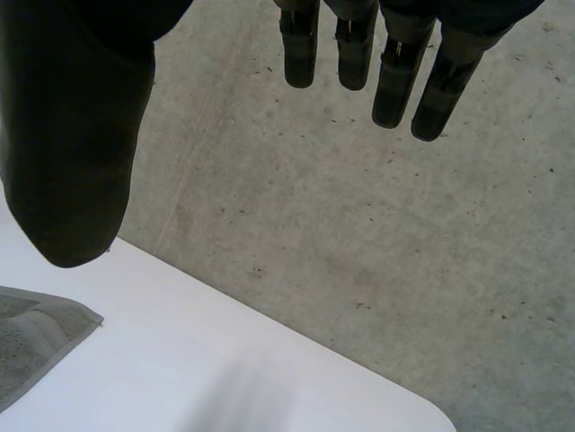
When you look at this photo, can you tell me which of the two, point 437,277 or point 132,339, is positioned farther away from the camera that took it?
Point 437,277 is further away.

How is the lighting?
Fairly even, with soft shadows

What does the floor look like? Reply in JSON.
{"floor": "grey, concrete-like, with small dark specks"}

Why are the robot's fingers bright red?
The robot's fingers aren't red; they are black.

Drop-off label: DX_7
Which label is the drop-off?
The drop-off label is DX_7.

